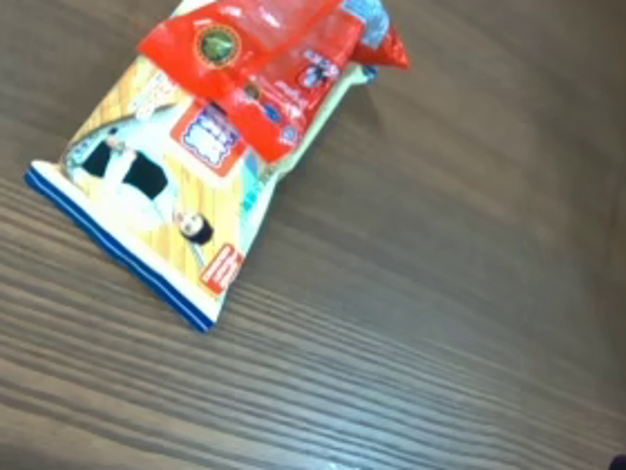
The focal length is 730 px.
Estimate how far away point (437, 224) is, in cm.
55.6
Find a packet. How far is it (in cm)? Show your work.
Pixel: (157, 180)
Edges: (110, 89), (271, 191)
Size in pixels = √((271 - 110)² + (191 - 89)²) = 191 px
Physical size ≈ 11.1 cm
Distance = focal length · physical size / size in pixels = 730 · 11.1 / 191 = 42.4 cm
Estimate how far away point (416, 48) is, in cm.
57.3
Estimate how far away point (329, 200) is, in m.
0.51
